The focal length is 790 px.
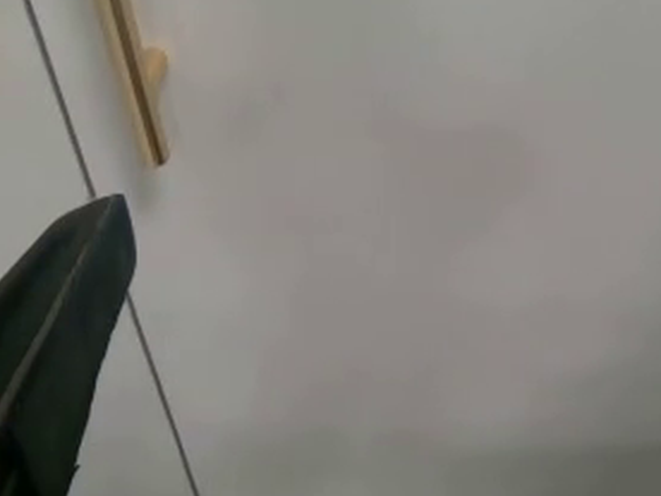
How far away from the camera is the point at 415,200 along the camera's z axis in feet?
1.04

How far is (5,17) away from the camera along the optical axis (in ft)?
0.87

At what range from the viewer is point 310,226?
330mm

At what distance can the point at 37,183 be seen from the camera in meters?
0.32

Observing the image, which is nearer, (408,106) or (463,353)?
(408,106)

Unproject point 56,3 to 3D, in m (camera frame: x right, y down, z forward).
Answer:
(-0.090, -0.080, 0.261)

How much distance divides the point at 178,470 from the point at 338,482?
0.10 m

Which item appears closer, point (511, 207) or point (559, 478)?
point (511, 207)

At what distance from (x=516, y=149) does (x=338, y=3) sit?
91 millimetres

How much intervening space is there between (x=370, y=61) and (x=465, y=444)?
0.26 meters

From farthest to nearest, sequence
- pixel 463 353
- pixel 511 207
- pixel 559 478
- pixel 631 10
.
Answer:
pixel 559 478 → pixel 463 353 → pixel 511 207 → pixel 631 10

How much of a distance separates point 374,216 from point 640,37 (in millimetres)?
123

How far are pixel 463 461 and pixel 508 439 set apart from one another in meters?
0.03

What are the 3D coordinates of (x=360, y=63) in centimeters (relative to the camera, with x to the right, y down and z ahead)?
(1.1, -6.5, 27.3)

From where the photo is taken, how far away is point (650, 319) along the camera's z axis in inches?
14.51

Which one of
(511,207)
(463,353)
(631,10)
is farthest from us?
(463,353)

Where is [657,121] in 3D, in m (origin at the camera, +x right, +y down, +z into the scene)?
(0.123, -0.048, 0.286)

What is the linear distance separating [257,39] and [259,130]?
0.04 m

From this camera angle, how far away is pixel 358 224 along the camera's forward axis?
1.076ft

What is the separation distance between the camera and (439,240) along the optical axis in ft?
1.09

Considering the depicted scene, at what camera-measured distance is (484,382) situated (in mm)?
406

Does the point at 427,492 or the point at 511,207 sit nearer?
the point at 511,207

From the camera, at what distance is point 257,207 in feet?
1.06
